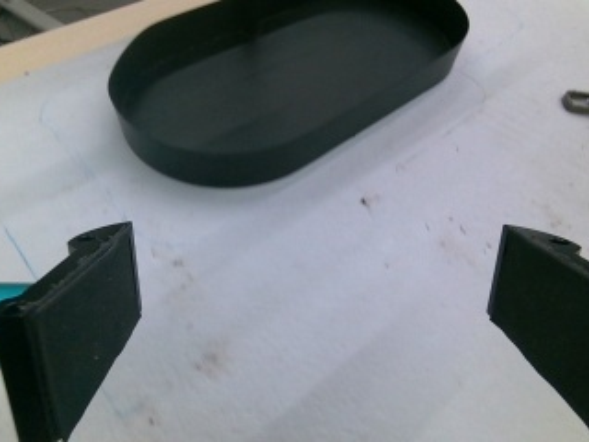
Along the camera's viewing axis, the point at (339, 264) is 21.9 cm out.
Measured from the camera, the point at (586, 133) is 30.4 cm away.
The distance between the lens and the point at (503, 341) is 20.2 cm.
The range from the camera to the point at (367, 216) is 24.0 cm.
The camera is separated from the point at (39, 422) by 6.0 cm.
